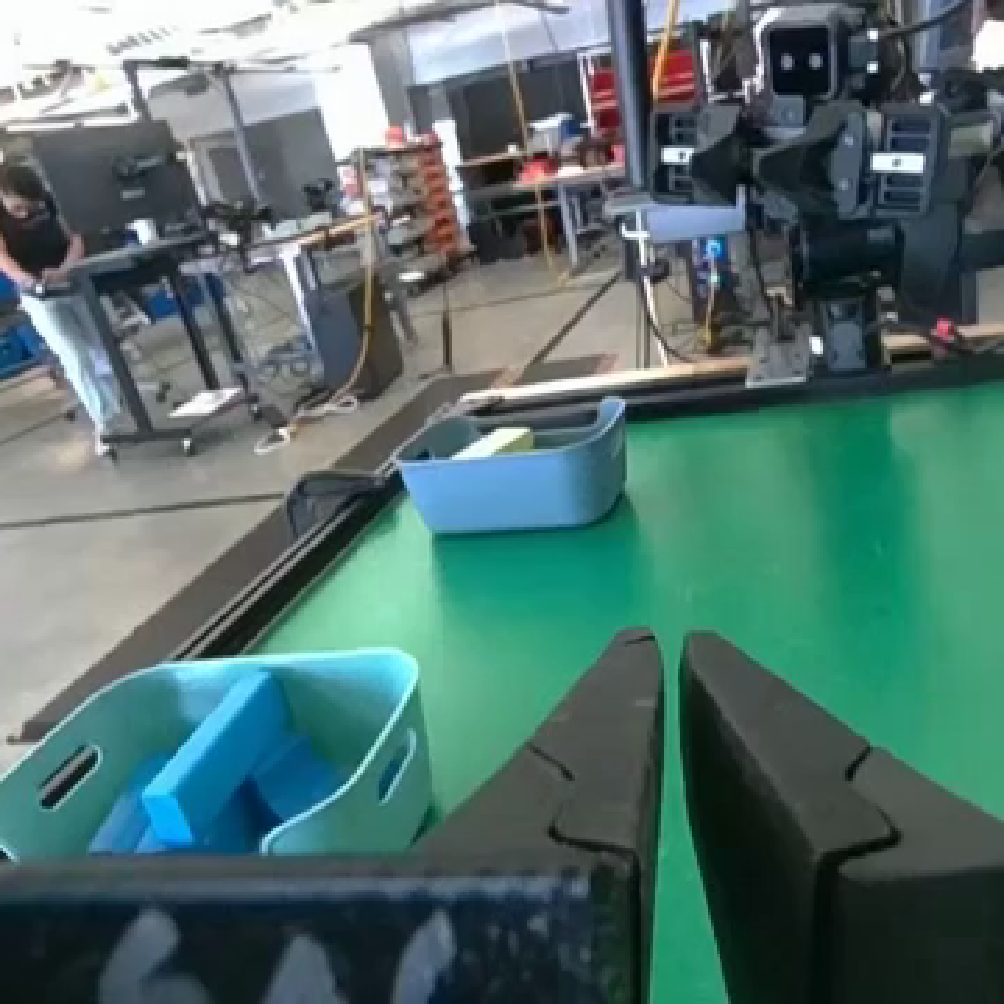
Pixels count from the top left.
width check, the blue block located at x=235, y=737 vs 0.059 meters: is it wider Nope.
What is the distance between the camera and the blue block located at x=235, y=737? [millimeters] Its depth is about 341 millimeters.
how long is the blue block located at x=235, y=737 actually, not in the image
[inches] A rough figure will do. That's around 3 inches.
